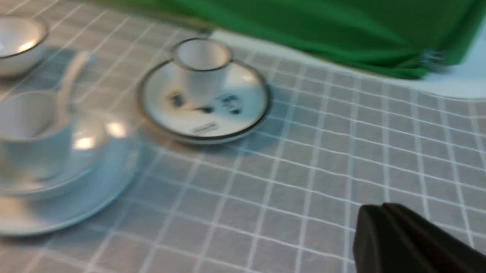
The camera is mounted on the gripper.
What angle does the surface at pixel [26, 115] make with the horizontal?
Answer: 53°
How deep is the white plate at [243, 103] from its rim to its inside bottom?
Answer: 17 mm
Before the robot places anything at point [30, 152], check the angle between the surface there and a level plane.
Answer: 87°
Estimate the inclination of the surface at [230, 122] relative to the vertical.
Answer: 86°
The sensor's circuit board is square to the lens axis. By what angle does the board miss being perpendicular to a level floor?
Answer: 46°
